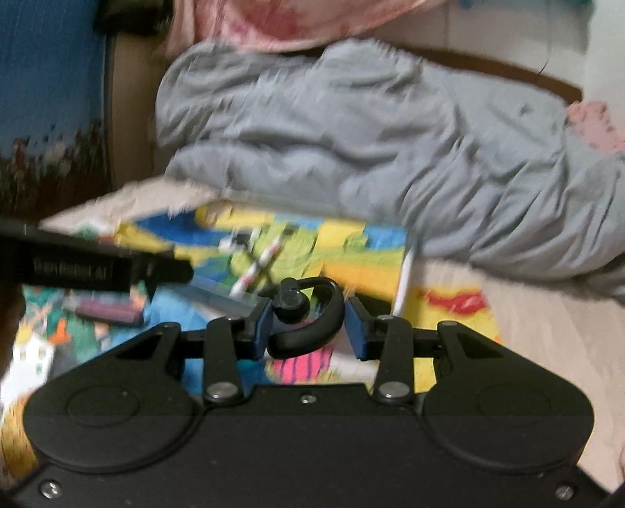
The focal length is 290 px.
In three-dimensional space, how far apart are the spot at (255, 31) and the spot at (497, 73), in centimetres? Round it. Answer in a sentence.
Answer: The actual distance between the spot at (255, 31) and the spot at (497, 73) is close to 94cm.
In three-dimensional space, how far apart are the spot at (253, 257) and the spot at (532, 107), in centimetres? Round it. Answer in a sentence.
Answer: The actual distance between the spot at (253, 257) and the spot at (532, 107) is close to 66cm.
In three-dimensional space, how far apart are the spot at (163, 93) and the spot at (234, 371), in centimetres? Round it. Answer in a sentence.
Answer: The actual distance between the spot at (163, 93) and the spot at (234, 371) is close to 90cm.
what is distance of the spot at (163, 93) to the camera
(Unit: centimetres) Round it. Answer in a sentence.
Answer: Along the camera's viewing axis, the spot at (163, 93) is 70cm out.
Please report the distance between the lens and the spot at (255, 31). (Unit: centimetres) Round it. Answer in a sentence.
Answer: Seen from the camera, the spot at (255, 31) lies at a depth of 75cm.
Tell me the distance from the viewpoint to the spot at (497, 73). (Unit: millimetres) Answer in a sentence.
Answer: The distance between the lens and the spot at (497, 73) is 847mm.
